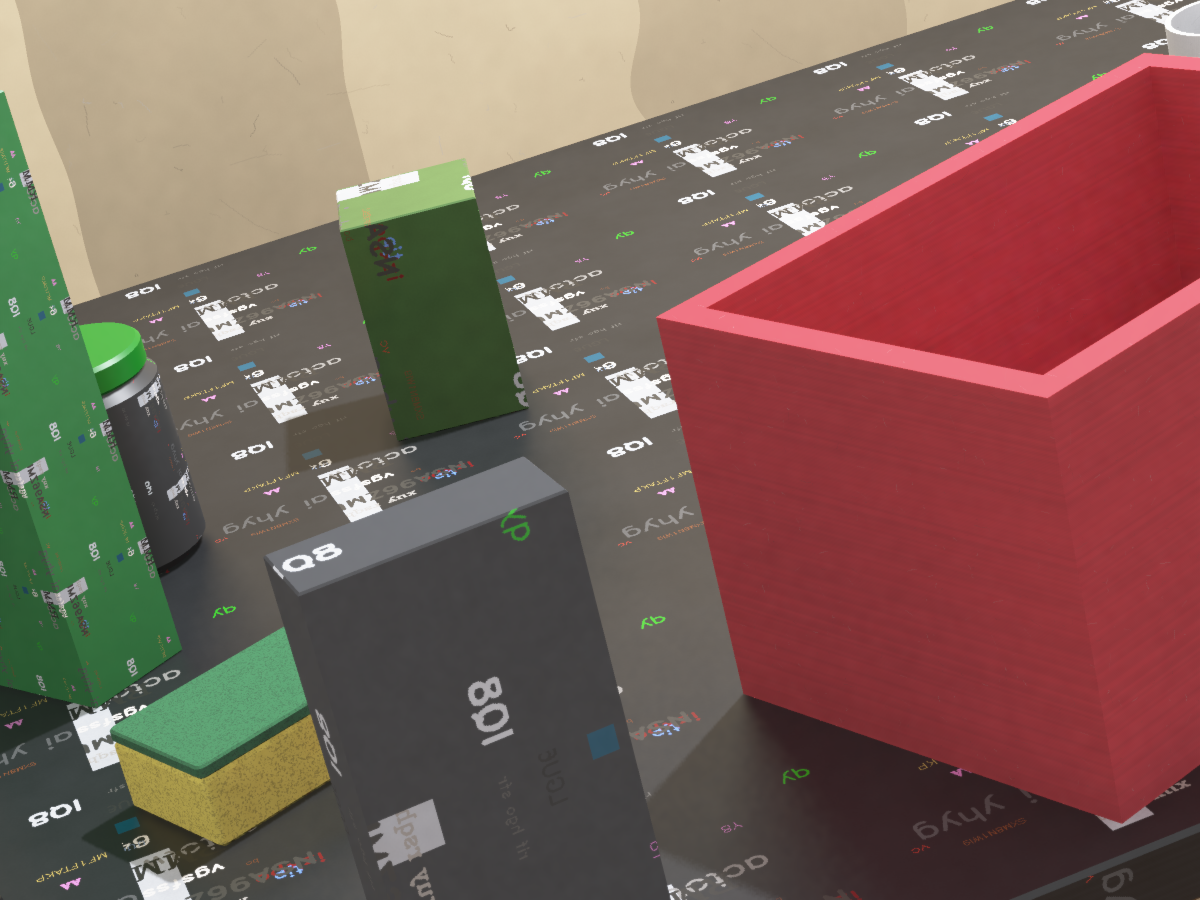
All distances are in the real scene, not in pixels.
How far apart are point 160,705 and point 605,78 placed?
814mm

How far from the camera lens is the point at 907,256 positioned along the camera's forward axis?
1.18 meters

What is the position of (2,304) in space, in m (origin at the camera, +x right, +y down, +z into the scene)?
(-0.258, -0.063, 1.238)

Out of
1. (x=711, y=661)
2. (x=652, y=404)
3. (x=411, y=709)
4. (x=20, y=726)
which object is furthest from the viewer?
(x=652, y=404)

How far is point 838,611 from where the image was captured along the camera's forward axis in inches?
43.49

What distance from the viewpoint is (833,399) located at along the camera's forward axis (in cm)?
105.1

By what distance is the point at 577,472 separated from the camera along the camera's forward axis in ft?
4.66

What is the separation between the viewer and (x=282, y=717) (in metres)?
1.17

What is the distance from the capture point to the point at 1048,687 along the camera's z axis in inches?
40.48

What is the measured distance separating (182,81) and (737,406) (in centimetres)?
81.6

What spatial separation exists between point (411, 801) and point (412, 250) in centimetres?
58.2

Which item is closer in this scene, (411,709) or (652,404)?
(411,709)

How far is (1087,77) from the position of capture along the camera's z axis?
5.913 feet

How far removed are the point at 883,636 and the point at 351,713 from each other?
258 mm

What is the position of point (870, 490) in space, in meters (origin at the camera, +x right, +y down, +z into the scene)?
(0.100, 0.015, 1.057)

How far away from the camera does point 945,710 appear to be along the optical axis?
1080mm

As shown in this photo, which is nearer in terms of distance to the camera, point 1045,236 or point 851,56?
point 1045,236
